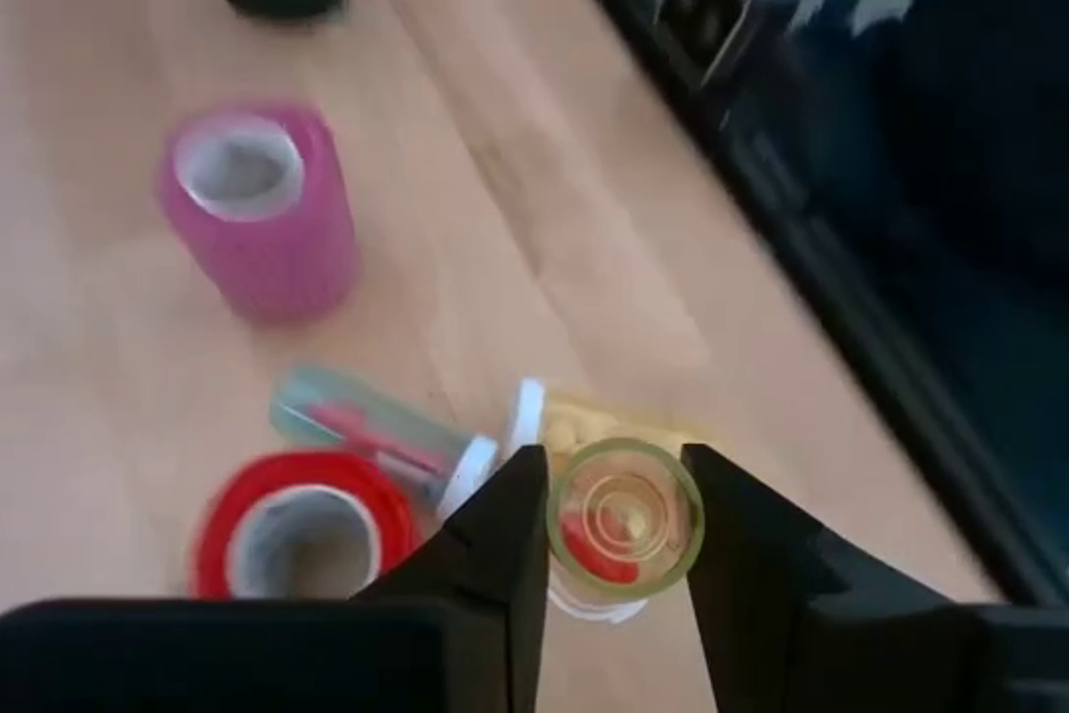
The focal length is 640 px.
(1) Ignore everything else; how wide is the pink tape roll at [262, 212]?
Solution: Roughly 4.5 cm
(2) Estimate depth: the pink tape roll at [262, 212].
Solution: Roughly 17.4 cm
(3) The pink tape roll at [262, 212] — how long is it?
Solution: Roughly 6.5 cm
